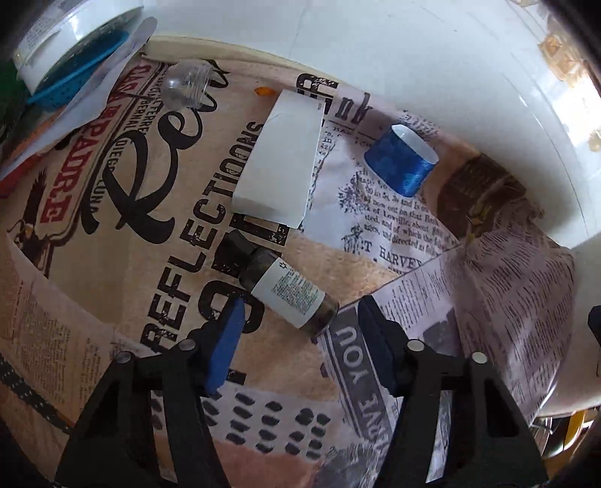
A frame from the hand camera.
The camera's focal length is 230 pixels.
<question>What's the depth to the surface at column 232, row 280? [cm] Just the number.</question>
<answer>13.7</answer>
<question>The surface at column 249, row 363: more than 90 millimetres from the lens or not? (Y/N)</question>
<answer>Y</answer>
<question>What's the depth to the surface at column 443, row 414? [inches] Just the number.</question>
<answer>5.4</answer>
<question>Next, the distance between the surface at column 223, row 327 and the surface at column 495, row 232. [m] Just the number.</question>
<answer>0.314</answer>
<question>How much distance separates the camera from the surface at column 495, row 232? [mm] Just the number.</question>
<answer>219</answer>
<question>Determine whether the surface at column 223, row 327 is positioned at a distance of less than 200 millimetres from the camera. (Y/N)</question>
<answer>Y</answer>
